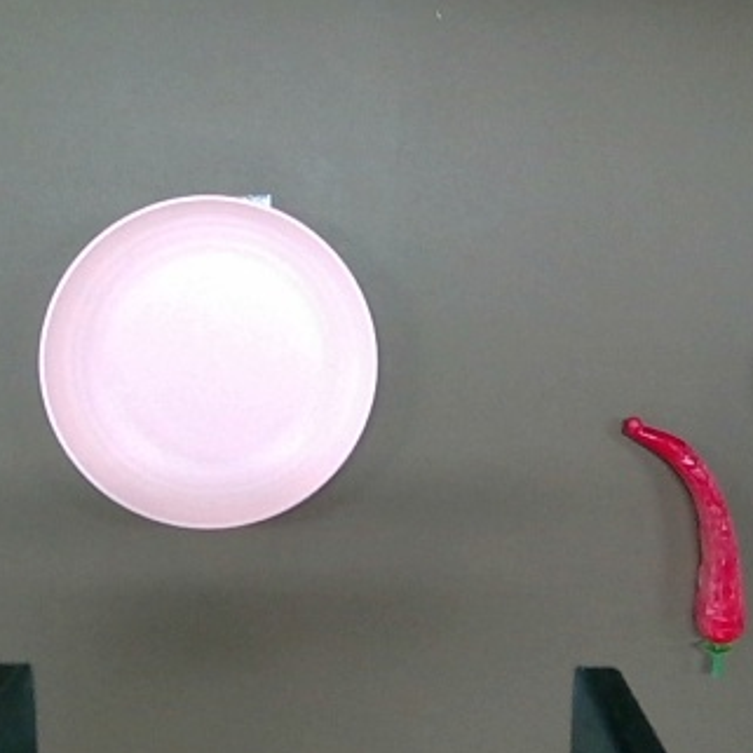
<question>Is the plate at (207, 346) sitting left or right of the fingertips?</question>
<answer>left</answer>
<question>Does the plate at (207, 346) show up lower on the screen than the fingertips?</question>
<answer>no</answer>
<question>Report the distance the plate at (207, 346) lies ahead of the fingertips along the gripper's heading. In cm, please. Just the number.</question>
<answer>39.7</answer>
